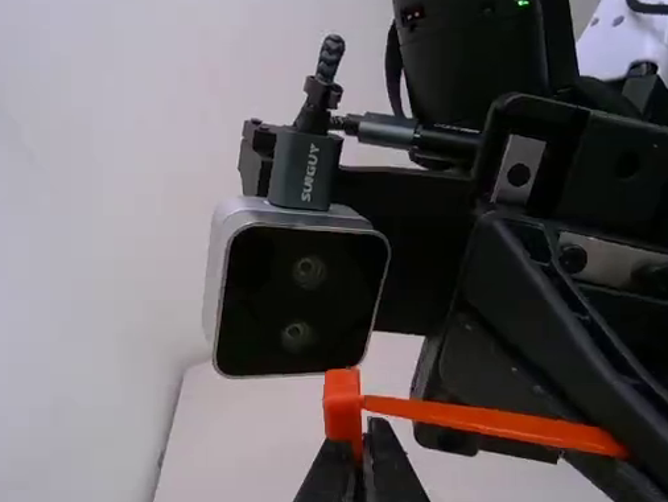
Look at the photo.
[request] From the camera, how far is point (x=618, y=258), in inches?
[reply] Around 4.6 inches.
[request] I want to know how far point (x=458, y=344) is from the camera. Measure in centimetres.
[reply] Around 12.7 centimetres.
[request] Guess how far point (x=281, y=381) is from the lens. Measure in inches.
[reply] Around 32.8 inches.
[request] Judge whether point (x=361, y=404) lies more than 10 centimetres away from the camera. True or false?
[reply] False.
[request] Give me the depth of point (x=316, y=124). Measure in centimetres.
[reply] Around 12.8 centimetres.
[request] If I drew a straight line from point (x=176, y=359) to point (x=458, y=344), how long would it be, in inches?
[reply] Around 37.3 inches.
